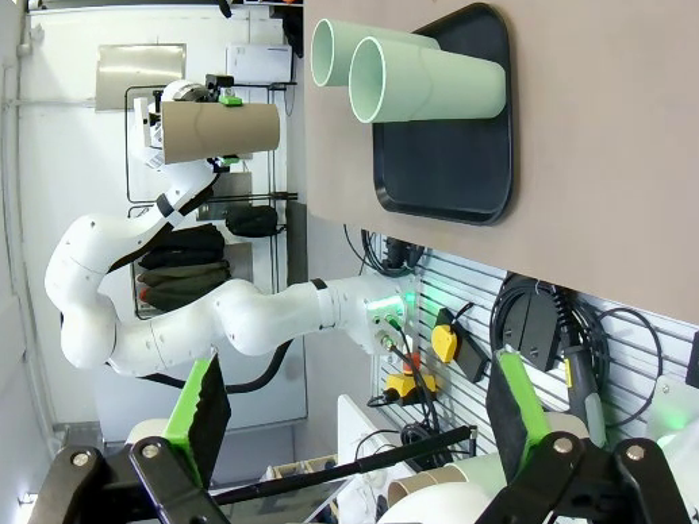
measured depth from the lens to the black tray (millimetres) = 656
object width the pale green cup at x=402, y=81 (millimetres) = 74
